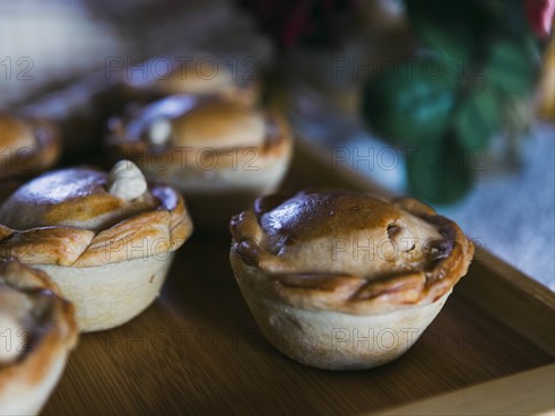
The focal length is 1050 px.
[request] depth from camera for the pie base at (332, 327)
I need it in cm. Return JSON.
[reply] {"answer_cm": 31.7}
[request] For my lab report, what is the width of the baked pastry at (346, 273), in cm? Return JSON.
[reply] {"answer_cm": 7.0}
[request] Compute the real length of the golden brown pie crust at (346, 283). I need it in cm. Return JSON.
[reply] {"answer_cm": 7.0}
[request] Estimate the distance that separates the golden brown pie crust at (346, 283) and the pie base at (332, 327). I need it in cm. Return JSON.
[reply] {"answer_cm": 1.7}
